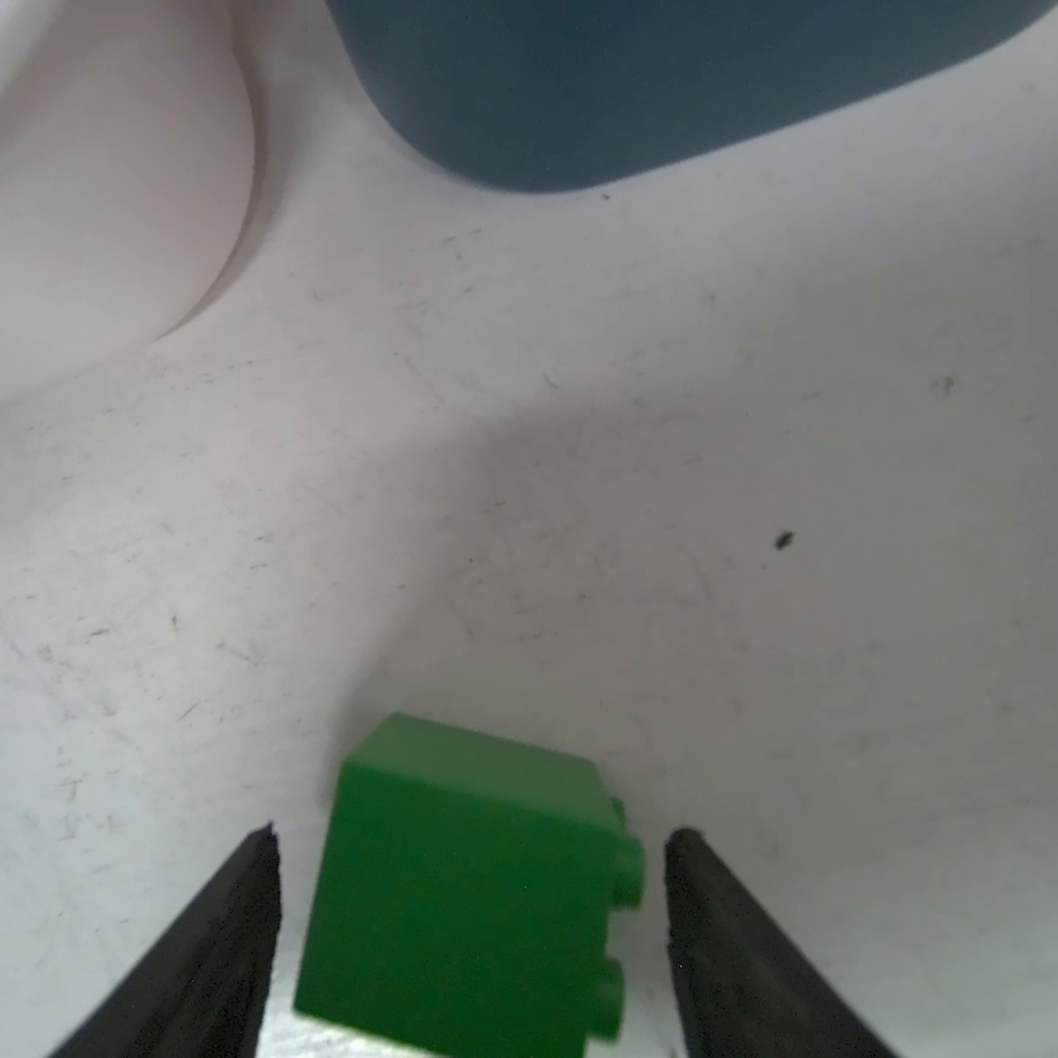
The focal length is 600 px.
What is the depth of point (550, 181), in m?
0.11
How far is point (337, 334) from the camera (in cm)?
12.0
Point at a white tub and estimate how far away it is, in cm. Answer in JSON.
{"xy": [3, 222], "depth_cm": 7.3}
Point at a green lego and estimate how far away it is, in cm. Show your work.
Location: (480, 868)
Edges: (322, 863), (607, 923)
Size in the image = sqrt((607 - 322)^2 + (923 - 863)^2) = 291 px
True size ≈ 3.8 cm
Distance = focal length * true size / size in the image = 600 * 3.8 / 291 = 7.8 cm
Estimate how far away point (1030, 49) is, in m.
0.11
